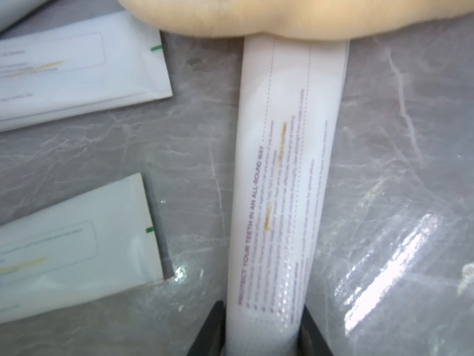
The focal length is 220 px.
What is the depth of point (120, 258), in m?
0.096
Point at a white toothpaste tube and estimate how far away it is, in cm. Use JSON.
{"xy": [92, 65], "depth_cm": 10.1}
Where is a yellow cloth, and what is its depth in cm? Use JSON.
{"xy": [296, 15], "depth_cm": 7.8}
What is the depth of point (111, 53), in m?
0.102
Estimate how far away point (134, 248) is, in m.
0.099
